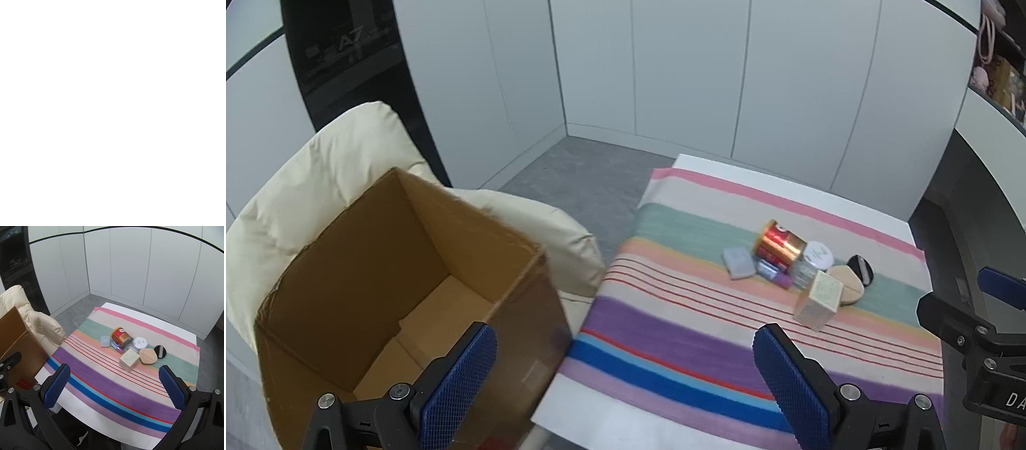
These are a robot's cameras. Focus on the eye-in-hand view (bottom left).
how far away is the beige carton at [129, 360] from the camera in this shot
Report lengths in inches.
Close to 12.2 inches.
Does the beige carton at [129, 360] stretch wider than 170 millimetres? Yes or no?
no
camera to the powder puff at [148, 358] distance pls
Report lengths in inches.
Somewhere near 13.7 inches.
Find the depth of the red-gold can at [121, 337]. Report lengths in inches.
The camera is 14.5 inches from the red-gold can at [121, 337].
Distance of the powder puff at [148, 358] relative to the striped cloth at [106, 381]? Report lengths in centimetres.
Roughly 16.0 centimetres in a straight line.
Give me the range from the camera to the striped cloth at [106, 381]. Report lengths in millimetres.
316 millimetres, roughly.
